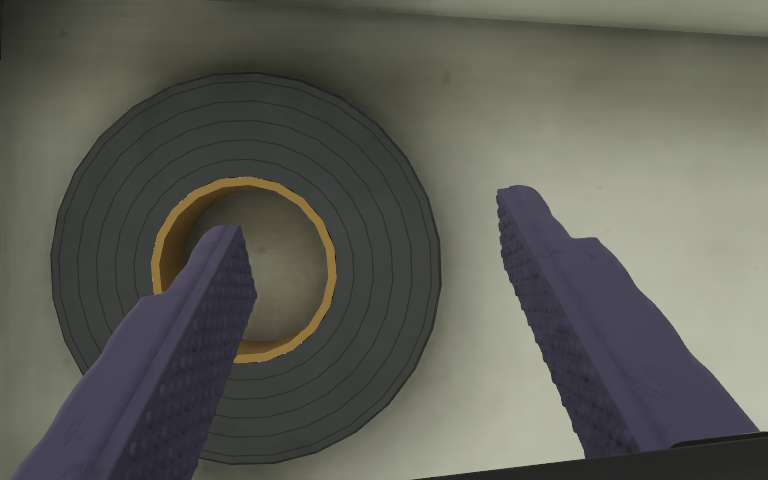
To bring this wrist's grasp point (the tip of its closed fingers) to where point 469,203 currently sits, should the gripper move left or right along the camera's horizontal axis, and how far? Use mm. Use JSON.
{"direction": "right", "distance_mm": 37}

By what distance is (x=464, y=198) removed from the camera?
28.0cm

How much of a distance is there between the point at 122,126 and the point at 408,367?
0.136m

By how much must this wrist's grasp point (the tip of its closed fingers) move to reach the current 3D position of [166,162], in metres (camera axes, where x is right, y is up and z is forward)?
(-0.076, 0.029, 0.047)

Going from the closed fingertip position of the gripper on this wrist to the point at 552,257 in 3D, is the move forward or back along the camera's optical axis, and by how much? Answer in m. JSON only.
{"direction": "back", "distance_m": 0.057}

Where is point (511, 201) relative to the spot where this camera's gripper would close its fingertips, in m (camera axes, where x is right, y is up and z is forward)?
(0.037, 0.012, -0.018)

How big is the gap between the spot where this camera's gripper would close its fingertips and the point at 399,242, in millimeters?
46

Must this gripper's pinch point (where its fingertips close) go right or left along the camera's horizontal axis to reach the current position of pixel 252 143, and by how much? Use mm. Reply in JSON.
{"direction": "left", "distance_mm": 44}

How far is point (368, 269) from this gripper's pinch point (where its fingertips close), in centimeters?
4.7

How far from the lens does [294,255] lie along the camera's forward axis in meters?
0.283

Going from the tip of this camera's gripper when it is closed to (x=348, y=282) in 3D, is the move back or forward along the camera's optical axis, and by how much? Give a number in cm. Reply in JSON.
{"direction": "forward", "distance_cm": 4.6}

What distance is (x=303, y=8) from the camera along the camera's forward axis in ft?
0.919

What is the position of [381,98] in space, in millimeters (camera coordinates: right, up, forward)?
(-1, 56, 280)

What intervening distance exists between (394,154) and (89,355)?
0.439 ft

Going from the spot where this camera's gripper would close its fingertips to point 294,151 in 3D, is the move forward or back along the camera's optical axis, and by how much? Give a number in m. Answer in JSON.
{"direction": "forward", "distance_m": 0.045}

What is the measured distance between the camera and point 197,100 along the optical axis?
25.4 centimetres

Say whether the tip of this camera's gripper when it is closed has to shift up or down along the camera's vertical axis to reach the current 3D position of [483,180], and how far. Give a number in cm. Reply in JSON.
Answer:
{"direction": "up", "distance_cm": 2.5}

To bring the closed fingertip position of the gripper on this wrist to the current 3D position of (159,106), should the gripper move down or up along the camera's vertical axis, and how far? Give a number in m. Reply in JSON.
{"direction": "up", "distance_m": 0.049}

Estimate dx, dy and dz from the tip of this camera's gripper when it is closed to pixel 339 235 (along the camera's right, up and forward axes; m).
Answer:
(-0.013, 0.003, 0.046)

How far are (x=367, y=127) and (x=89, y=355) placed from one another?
0.132 m
